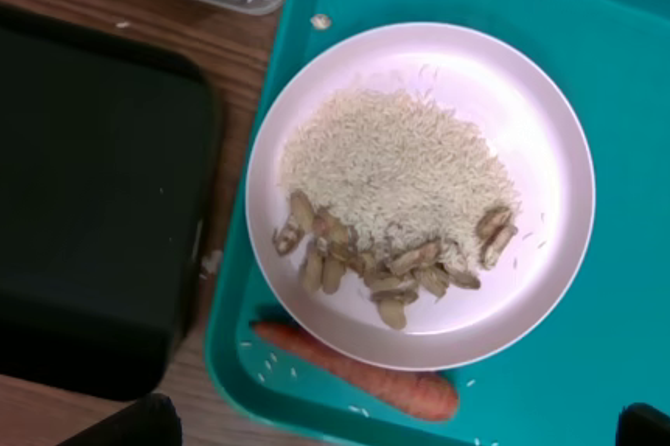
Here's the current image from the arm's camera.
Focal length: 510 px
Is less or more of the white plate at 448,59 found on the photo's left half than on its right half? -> less
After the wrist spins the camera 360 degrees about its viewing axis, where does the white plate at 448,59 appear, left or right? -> right
